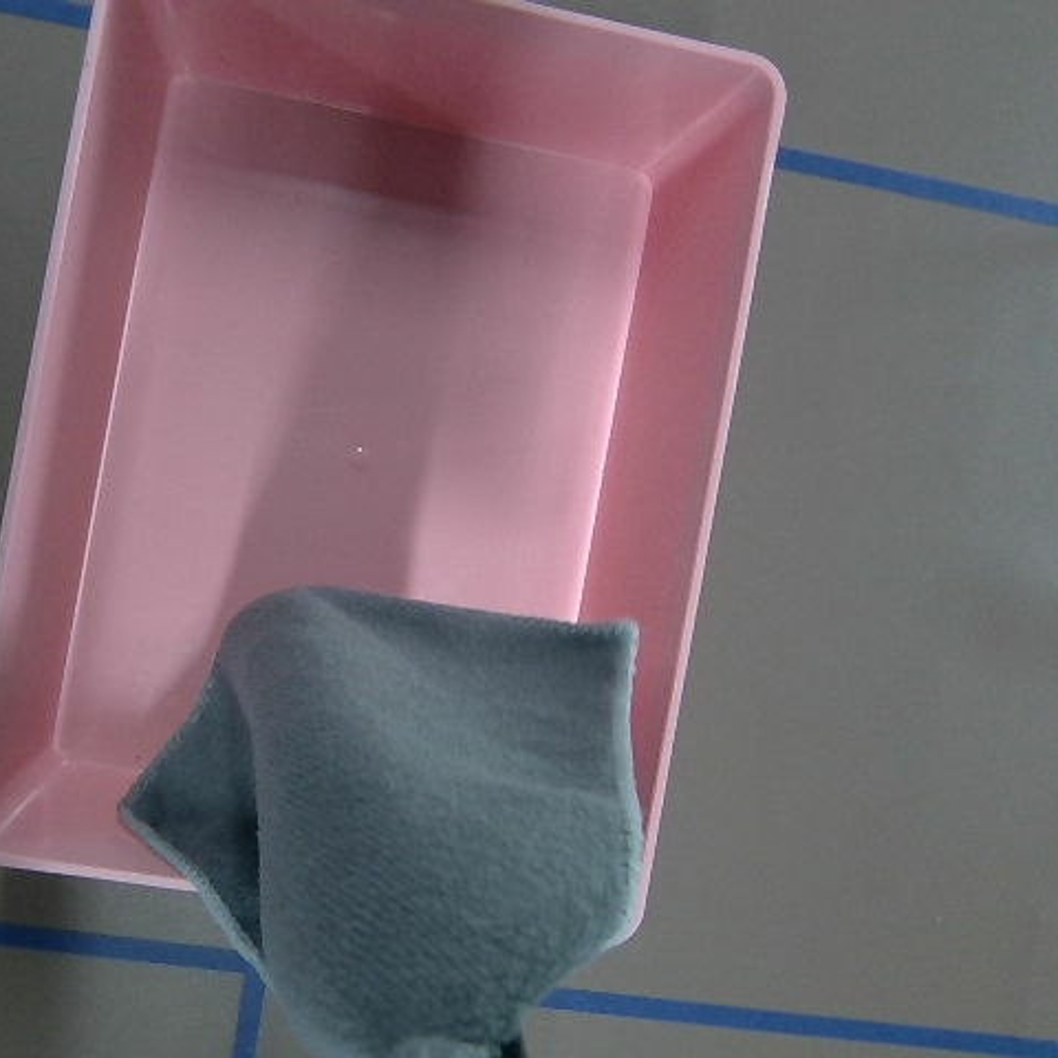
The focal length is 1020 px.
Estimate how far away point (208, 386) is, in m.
0.448
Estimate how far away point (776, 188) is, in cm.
47.2
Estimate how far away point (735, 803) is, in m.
0.477
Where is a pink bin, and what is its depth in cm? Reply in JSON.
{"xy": [402, 270], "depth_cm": 45.4}
